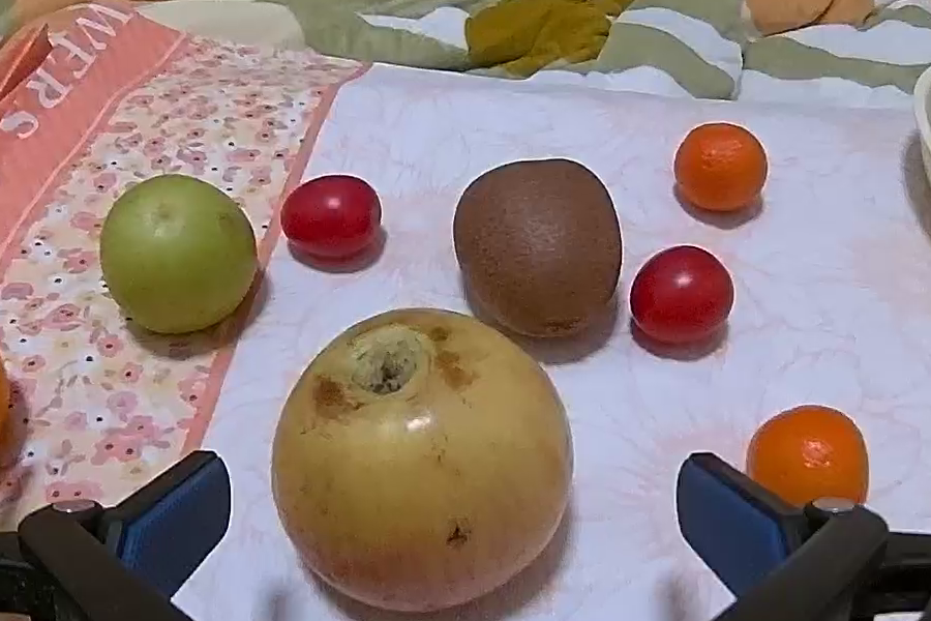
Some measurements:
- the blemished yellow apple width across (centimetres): 6.8
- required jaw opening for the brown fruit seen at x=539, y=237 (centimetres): 5.2
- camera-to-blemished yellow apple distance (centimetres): 15.4
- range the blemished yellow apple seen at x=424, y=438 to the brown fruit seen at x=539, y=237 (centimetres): 9.5
